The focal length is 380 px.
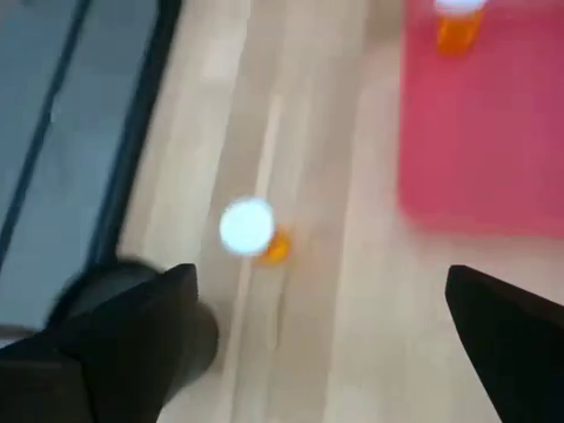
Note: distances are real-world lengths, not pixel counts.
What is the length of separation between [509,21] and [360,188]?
212 mm

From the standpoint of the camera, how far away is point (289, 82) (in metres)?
0.402

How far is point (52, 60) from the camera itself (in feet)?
6.255

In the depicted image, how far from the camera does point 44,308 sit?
1.461 metres

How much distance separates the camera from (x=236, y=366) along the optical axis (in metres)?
0.329

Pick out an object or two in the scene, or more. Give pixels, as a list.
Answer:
- pill bottle (249,229)

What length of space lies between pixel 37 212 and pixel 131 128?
1.489 metres

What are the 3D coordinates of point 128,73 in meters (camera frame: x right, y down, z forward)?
(-0.690, -0.621, 1.723)

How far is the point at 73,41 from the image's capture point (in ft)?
6.221

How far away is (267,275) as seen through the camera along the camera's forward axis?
0.346m

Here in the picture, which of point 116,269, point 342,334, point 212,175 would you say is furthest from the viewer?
point 212,175

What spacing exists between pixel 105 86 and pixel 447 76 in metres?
1.745

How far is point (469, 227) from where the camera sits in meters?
0.309

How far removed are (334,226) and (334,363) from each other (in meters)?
0.116

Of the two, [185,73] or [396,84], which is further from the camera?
[185,73]

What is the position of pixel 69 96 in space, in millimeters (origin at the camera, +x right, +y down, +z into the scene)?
(-988, -534, 1786)

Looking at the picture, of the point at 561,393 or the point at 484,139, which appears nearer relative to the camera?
the point at 561,393

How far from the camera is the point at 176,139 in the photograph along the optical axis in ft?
1.383
